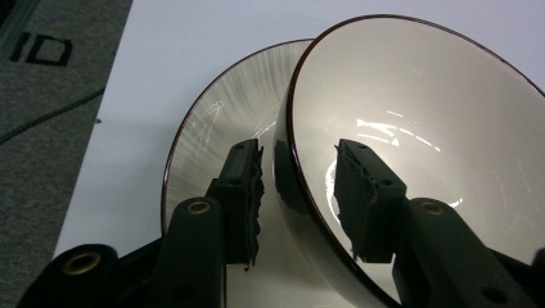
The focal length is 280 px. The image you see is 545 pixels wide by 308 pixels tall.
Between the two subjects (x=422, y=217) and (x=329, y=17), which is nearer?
(x=422, y=217)

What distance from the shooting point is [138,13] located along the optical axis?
17.9 cm

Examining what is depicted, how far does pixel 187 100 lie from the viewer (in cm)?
15.8

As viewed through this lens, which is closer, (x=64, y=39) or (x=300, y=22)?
(x=300, y=22)

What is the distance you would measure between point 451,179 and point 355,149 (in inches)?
3.83

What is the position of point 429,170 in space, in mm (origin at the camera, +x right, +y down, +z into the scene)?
(89, 9, 158)

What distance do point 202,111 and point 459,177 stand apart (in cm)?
14.2

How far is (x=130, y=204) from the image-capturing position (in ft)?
0.419

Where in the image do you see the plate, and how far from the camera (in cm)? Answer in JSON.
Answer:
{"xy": [225, 109], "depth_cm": 13.4}

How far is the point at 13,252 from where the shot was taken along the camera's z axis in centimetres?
63.0

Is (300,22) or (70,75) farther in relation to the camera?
(70,75)

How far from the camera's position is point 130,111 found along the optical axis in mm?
148

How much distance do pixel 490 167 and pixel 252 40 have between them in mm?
160

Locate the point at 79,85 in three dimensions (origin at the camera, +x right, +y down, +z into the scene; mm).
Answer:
(-578, -206, 826)

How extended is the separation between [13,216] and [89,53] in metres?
0.521

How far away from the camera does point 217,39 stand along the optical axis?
7.23 inches

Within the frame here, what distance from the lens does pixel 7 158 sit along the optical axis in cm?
70.2

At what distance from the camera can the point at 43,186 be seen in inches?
27.32
